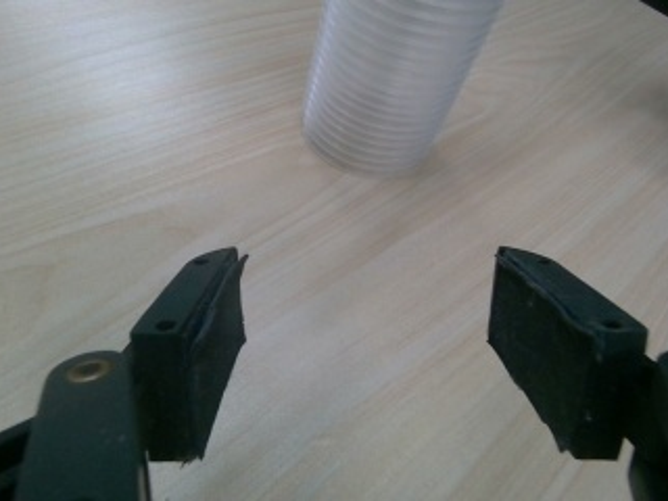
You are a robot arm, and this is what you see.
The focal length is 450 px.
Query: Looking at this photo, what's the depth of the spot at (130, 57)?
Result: 0.241 m
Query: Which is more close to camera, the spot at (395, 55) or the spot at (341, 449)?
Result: the spot at (341, 449)
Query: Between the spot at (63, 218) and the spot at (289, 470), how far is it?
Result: 0.129 m
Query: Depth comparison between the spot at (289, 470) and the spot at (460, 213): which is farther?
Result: the spot at (460, 213)
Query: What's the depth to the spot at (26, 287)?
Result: 0.158 m
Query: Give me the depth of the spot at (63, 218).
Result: 0.176 m
